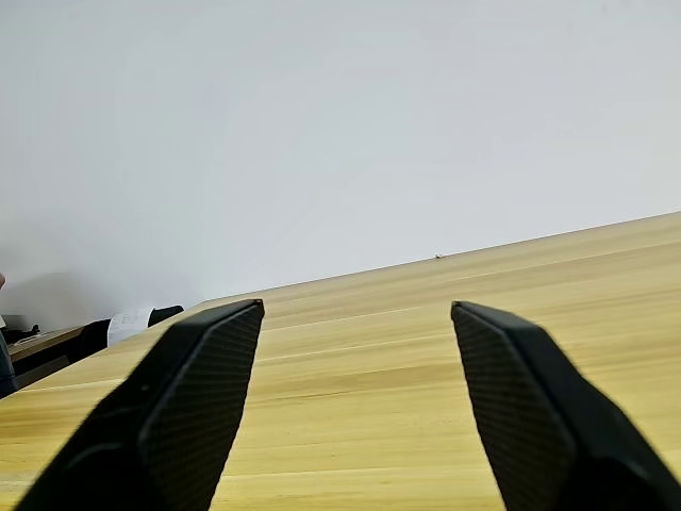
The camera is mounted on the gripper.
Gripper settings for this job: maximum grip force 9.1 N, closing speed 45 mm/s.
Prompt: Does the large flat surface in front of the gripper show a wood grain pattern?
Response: Yes, the surface shows a wood grain pattern.

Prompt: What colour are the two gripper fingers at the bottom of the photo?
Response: The gripper fingers are black.

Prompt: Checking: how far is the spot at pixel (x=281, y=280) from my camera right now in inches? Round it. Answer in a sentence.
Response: The camera is 36 inches from the spot at pixel (x=281, y=280).

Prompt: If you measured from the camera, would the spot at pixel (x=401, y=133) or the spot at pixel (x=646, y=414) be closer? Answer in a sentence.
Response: I'd say the spot at pixel (x=646, y=414).

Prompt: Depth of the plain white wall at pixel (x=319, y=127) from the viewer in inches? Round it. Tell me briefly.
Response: 31 inches or so.

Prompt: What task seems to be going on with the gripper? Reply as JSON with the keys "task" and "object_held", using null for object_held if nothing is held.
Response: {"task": "unclear; the open gripper is over or facing a mostly bare wooden surface", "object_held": null}

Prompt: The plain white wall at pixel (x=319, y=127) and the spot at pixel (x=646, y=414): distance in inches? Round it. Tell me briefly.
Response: Close to 30 inches.

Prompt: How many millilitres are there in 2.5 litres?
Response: There are 2,500 millilitres in 2.5 litres.

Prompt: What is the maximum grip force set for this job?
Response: The maximum grip force is set to 9.1 N.

